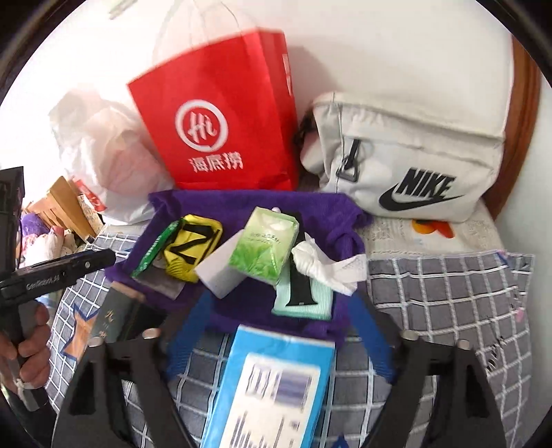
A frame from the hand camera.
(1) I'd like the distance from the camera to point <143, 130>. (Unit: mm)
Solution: It's 384 millimeters away.
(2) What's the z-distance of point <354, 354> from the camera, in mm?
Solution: Approximately 194 millimeters.
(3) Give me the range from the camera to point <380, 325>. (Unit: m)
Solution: It's about 0.078 meters away.
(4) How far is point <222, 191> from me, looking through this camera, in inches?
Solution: I'd estimate 13.8 inches.
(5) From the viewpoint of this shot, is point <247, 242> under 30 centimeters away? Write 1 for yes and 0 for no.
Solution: 1
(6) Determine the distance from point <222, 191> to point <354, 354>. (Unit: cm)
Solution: Approximately 31.3 centimeters.
